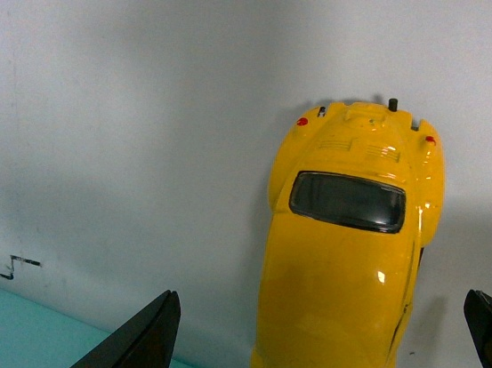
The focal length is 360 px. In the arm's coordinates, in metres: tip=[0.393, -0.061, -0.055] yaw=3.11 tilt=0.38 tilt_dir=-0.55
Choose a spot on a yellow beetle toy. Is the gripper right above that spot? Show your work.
Yellow beetle toy: at (351, 266)
Where the gripper would land: (315, 293)
Error right in the picture ≈ 0.011 m
Error up in the picture ≈ 0.018 m
Picture right, in the arm's axes = (cos(yaw), sin(yaw)) = (cos(3.11), sin(3.11)) = (-1.000, 0.032)
Picture up, in the arm's axes = (-sin(yaw), cos(yaw)) = (-0.032, -1.000)
Move = error right × picture right + error up × picture up = 0.011 × (-1.000, 0.032) + 0.018 × (-0.032, -1.000) = (-0.012, -0.018) m
New position = tip + move = (0.393, -0.061) + (-0.012, -0.018) = (0.381, -0.079) m
Length of the move = √((-0.012)² + (-0.018)²) = 0.022 m
Lined up (within 0.02 m)? 0.022 ≥ 0.02, so no
